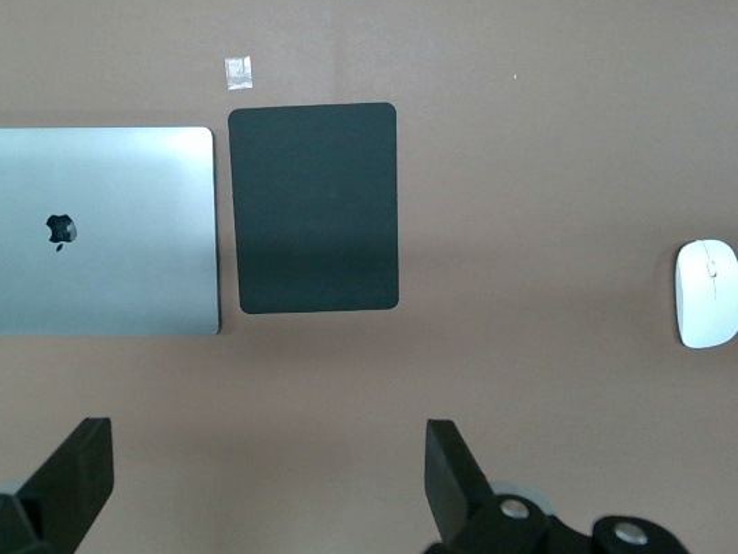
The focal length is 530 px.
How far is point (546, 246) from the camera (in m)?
0.532
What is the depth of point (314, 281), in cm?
54.1
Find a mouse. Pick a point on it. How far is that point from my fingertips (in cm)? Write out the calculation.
Where the fingertips would meet: pixel (269, 431), depth ≈ 16.4 cm
Mouse: pixel (705, 294), depth ≈ 51.8 cm
Ahead = object depth − fingertip depth = 51.8 − 16.4 = 35.4 cm
Right of the fingertips ≈ 40.7 cm
Down from the fingertips ≈ 0.0 cm
Total distance = √(ahead² + right² + down²) = √(35.4² + 40.7² + 0.0²) = 53.9 cm
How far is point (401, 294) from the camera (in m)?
0.542
